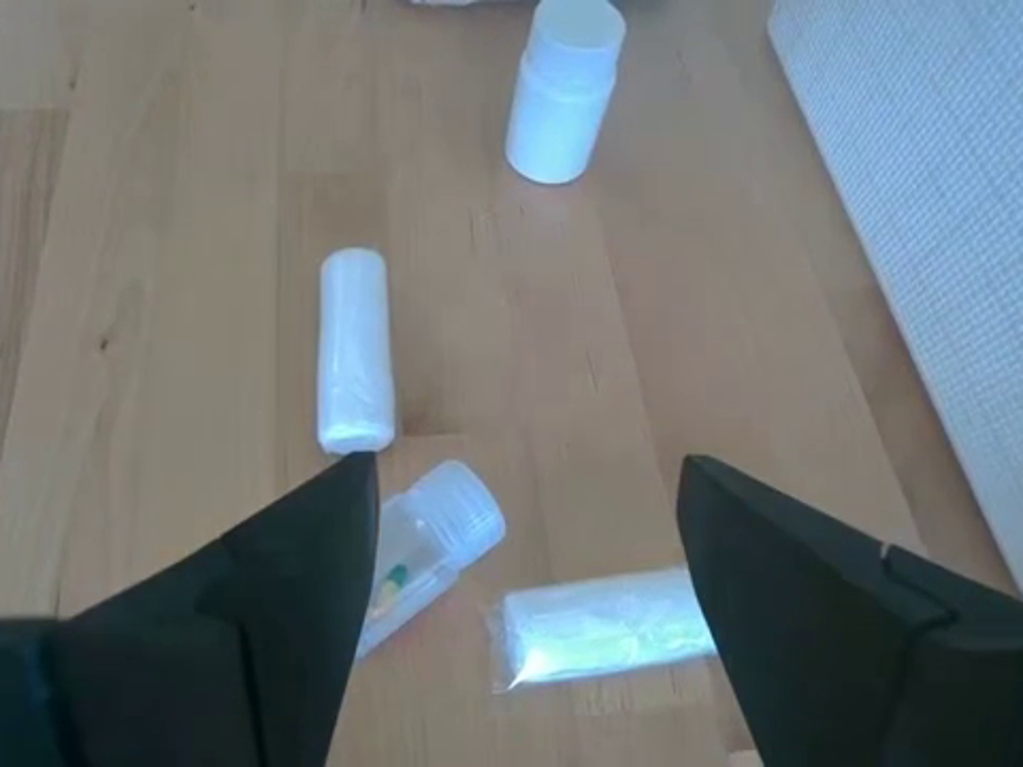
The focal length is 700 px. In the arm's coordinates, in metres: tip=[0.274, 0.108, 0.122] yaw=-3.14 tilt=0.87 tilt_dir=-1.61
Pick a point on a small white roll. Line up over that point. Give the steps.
Small white roll: at (354, 386)
Going straight down, the gripper lands at: (480, 643)
Error right in the image ≈ -0.045 m
Error up in the image ≈ 0.080 m
Image right, in the arm's axes = (cos(yaw), sin(yaw)) = (cos(-3.14), sin(-3.14)) = (-1.000, -0.002)
Image up, in the arm's axes = (-sin(yaw), cos(yaw)) = (0.002, -1.000)
Move = error right × image right + error up × image up = -0.045 × (-1.000, -0.002) + 0.080 × (0.002, -1.000) = (0.045, -0.080) m
Goal = tip + move = (0.274, 0.108) + (0.045, -0.080) = (0.319, 0.028) m
Distance to move = √(0.045² + (-0.080)²) = 0.092 m
Lined up before moving (within 0.02 m)? 0.092 ≥ 0.02, so no
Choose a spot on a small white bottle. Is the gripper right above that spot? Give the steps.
Small white bottle: at (567, 64)
Going straight down, the gripper lands at: (480, 643)
Error right in the image ≈ 0.030 m
Error up in the image ≈ 0.197 m
Image right, in the arm's axes = (cos(yaw), sin(yaw)) = (cos(-3.14), sin(-3.14)) = (-1.000, -0.002)
Image up, in the arm's axes = (-sin(yaw), cos(yaw)) = (0.002, -1.000)
Move = error right × image right + error up × image up = 0.030 × (-1.000, -0.002) + 0.197 × (0.002, -1.000) = (-0.030, -0.197) m
Goal = tip + move = (0.274, 0.108) + (-0.030, -0.197) = (0.244, -0.089) m
Distance to move = √((-0.030)² + (-0.197)²) = 0.199 m
Lined up (within 0.02 m)? 0.199 ≥ 0.02, so no
